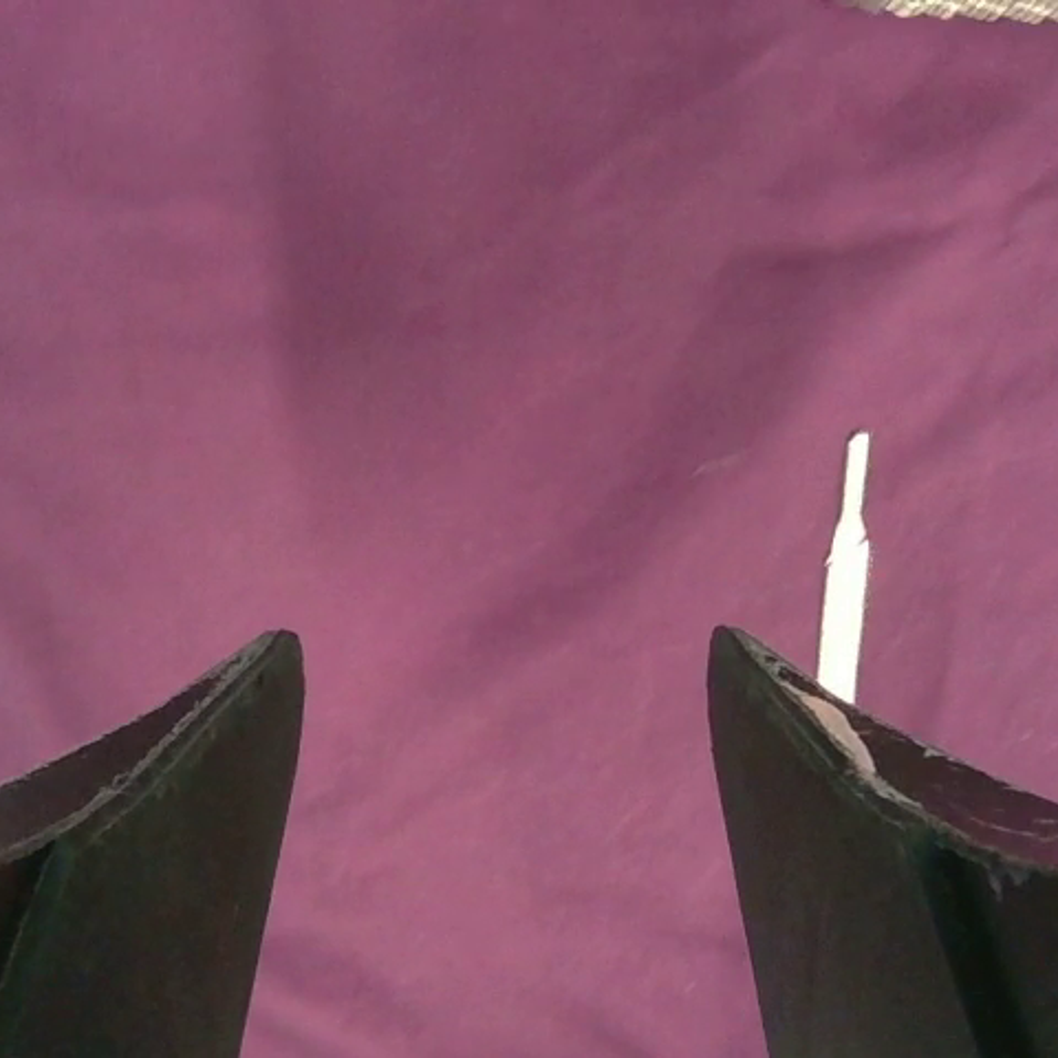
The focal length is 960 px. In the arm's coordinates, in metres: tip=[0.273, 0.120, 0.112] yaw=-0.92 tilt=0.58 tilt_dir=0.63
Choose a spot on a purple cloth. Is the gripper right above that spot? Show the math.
Purple cloth: pixel (411, 303)
Spot straight below the gripper: (499, 487)
Gap right in the picture ≈ -0.020 m
Gap up in the picture ≈ 0.047 m
Picture right, in the arm's axes = (cos(yaw), sin(yaw)) = (cos(-0.92), sin(-0.92)) = (0.606, -0.796)
Picture up, in the arm's axes = (-sin(yaw), cos(yaw)) = (0.796, 0.606)
Move = gap right × picture right + gap up × picture up = -0.020 × (0.606, -0.796) + 0.047 × (0.796, 0.606) = (0.025, 0.044) m
Target = tip + move = (0.273, 0.120) + (0.025, 0.044) = (0.298, 0.164) m
Distance to move = √(0.025² + 0.044²) = 0.051 m
Lined up (within 0.02 m)? 0.051 ≥ 0.02, so no
